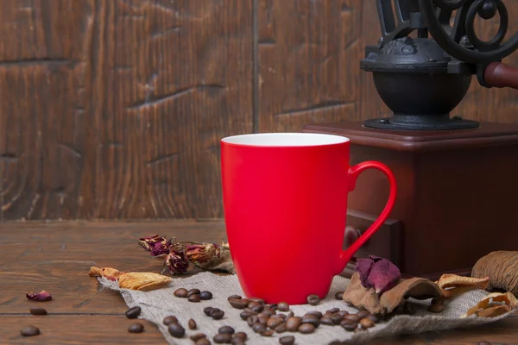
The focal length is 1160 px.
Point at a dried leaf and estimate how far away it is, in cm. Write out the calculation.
Pixel: (389, 295)
Opposite edges: (343, 298), (439, 290)
Size in pixels = sqrt((439 - 343)**2 + (298 - 290)**2) = 96 px
Real size ~ 6.1 cm
Distance from the camera = focal length * real size / size in pixels = 1160 * 6.1 / 96 = 73.7 cm
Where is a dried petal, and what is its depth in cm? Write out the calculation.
Pixel: (143, 280)
Opposite edges: (119, 280), (171, 280)
Size in pixels = 171 - 119 = 52 px
Real size ~ 3.6 cm
Distance from the camera = focal length * real size / size in pixels = 1160 * 3.6 / 52 = 80.3 cm
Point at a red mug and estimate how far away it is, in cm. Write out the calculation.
Pixel: (290, 210)
Opposite edges: (287, 302), (293, 133)
Size in pixels = sqrt((293 - 287)**2 + (302 - 133)**2) = 169 px
Real size ~ 11.0 cm
Distance from the camera = focal length * real size / size in pixels = 1160 * 11.0 / 169 = 75.5 cm
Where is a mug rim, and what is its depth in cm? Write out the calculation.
Pixel: (285, 140)
Opposite edges: (221, 140), (349, 140)
Size in pixels = 349 - 221 = 128 px
Real size ~ 8.8 cm
Distance from the camera = focal length * real size / size in pixels = 1160 * 8.8 / 128 = 79.8 cm
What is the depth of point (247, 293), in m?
0.780
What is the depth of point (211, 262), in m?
0.859
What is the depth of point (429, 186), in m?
0.793
